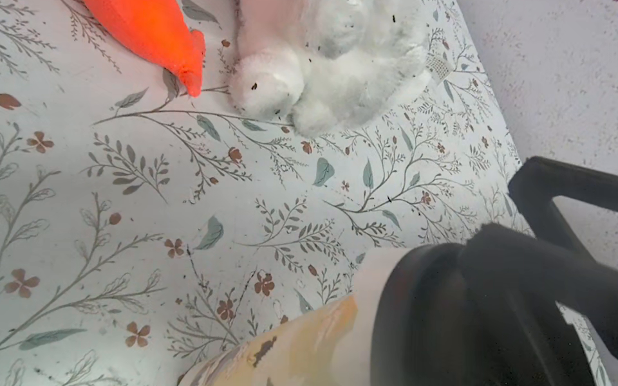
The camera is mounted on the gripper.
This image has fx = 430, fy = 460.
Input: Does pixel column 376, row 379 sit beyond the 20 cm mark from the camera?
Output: No.
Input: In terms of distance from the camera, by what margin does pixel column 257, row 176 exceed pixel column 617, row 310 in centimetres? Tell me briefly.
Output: 24.9 cm more distance.
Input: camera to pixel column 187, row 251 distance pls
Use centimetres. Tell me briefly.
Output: It's roughly 27.6 cm from the lens.
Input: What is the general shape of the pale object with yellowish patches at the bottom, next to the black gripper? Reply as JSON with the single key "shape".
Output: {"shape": "cylindrical"}
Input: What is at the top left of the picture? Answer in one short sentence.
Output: It is a smooth, bright orange object with a narrow, knobbed end.
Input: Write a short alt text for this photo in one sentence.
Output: A robot gripper's view of a tabletop with a leafy floral print and a few objects on it.
